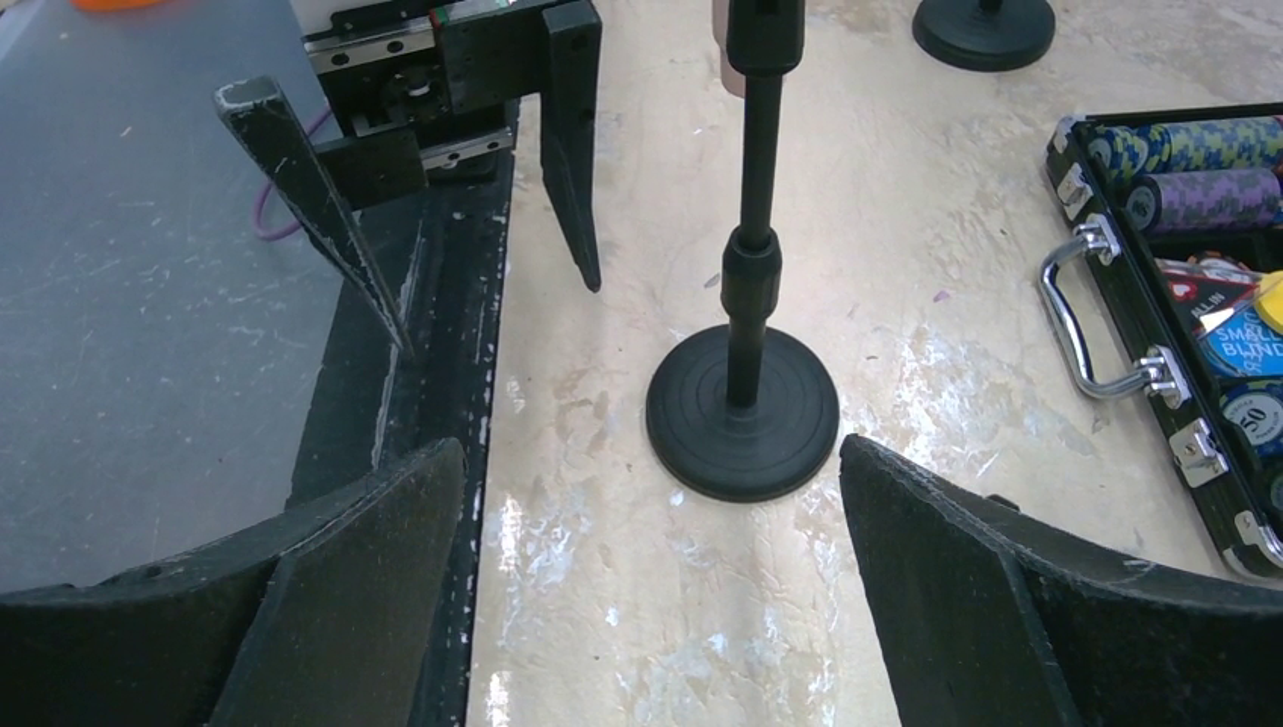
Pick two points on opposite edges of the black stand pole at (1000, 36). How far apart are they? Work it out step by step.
True span: about 10.4 cm
Endpoints: (914, 36), (1052, 36)
Span in the image = 1052 - 914 = 138 px
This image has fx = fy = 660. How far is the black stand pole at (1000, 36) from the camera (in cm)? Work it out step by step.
Depth = focal length * true span / span in the image = 660 * 10.4 / 138 = 49.7 cm
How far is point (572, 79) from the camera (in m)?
0.26
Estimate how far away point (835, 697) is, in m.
0.30
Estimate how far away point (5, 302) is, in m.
0.46
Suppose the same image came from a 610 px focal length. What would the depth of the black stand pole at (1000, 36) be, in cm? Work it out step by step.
Depth = focal length * true span / span in the image = 610 * 10.4 / 138 = 46.0 cm
